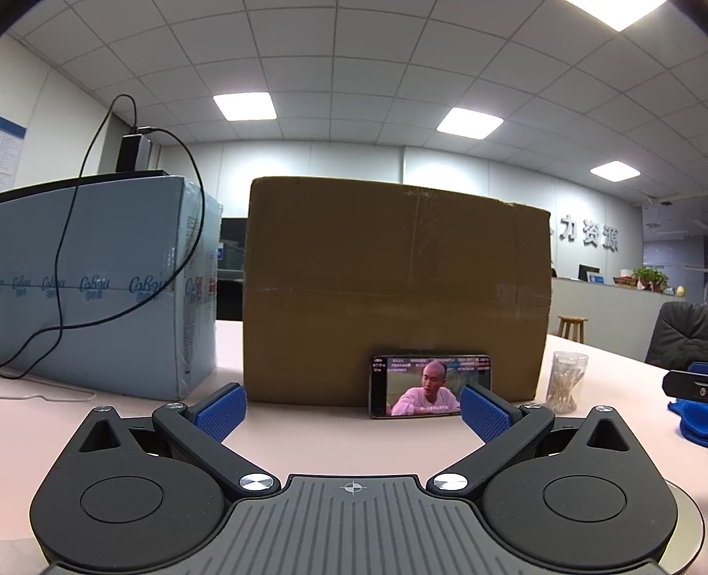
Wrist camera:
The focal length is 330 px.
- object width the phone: 3.0 in
